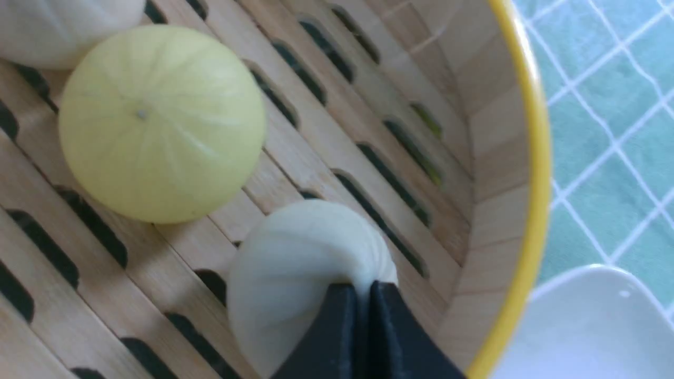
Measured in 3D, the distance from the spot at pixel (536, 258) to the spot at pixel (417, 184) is 0.053 metres.
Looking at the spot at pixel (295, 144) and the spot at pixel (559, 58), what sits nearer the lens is the spot at pixel (295, 144).
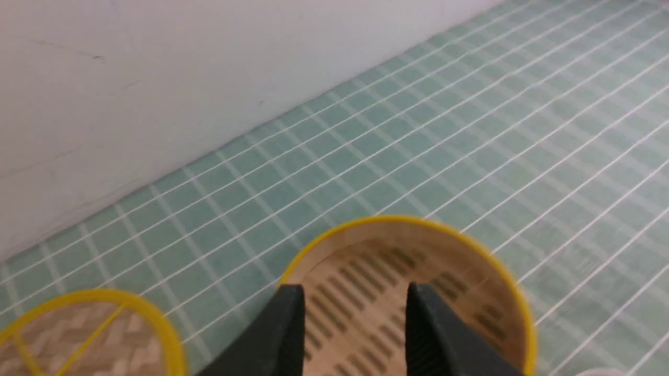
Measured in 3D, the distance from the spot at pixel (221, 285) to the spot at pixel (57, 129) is 0.243 metres.
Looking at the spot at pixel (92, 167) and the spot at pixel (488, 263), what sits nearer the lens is the spot at pixel (488, 263).
